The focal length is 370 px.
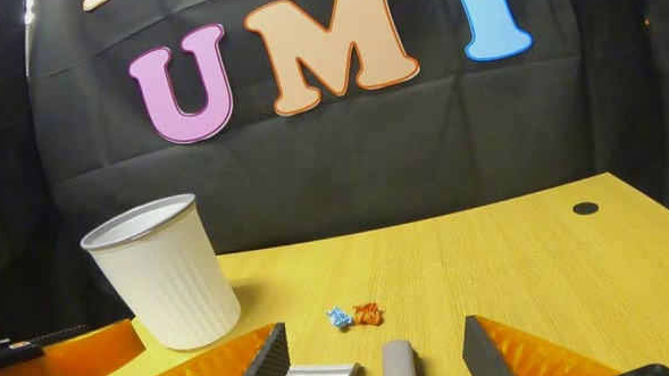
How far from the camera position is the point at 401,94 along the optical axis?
0.785 metres

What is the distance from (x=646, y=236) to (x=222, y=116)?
0.970m

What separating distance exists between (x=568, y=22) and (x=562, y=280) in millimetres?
694

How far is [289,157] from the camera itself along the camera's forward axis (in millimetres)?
865

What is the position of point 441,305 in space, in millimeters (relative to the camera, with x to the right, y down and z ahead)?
(165, 214, 531)

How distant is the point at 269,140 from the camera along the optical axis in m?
0.857

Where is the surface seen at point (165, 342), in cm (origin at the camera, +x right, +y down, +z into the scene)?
(-30.5, 31.1, 54.0)

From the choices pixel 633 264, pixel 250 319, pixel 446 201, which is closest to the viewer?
pixel 633 264

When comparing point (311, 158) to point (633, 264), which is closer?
point (633, 264)

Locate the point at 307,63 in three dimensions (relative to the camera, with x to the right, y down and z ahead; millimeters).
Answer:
(-68, -326, 789)

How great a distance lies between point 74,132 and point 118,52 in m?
0.325

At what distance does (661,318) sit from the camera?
0.976 ft

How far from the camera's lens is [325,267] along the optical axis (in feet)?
2.484

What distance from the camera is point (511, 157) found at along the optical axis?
2.615 feet

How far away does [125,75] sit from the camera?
850mm

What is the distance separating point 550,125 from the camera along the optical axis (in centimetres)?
75.7

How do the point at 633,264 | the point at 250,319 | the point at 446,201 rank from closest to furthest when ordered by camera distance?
1. the point at 633,264
2. the point at 250,319
3. the point at 446,201

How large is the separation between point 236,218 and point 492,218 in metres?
0.639

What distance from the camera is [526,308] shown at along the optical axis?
453mm

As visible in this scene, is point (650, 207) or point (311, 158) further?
point (311, 158)

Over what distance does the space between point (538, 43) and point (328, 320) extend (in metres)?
0.818

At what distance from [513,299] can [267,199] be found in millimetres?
634
